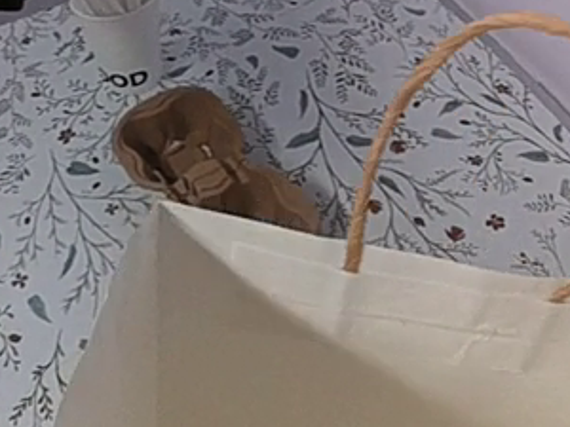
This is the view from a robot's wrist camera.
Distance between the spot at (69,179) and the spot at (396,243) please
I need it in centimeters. about 30cm
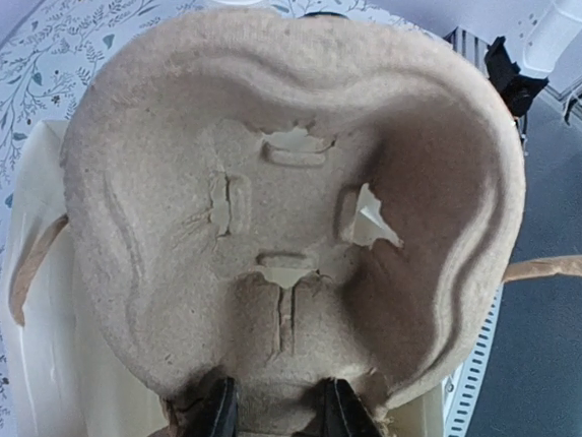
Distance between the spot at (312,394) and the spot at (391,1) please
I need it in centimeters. about 67cm
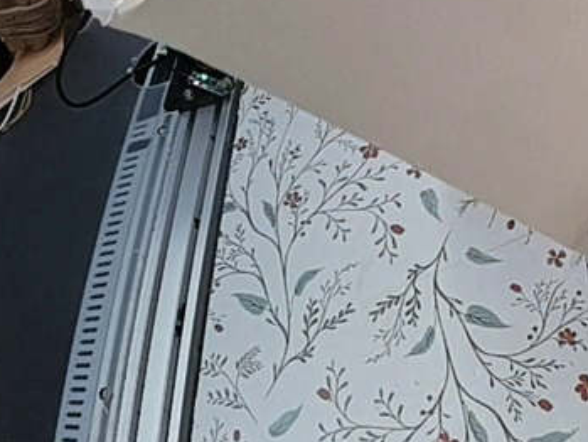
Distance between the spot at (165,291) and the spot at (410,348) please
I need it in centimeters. about 21cm
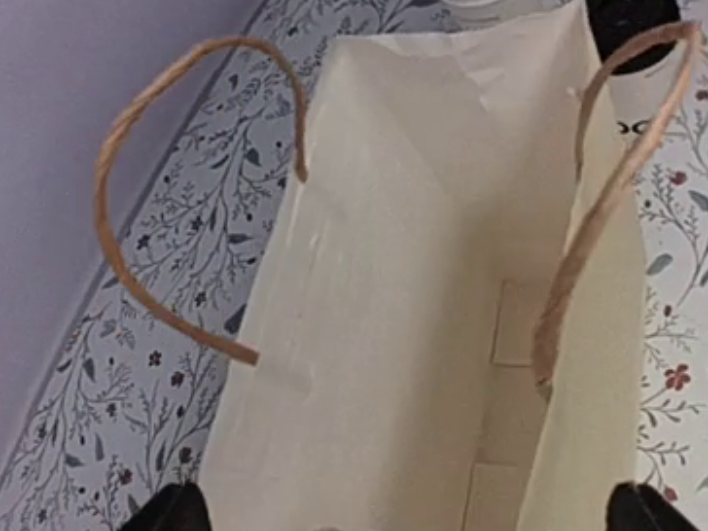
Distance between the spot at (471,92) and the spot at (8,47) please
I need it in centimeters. about 53cm
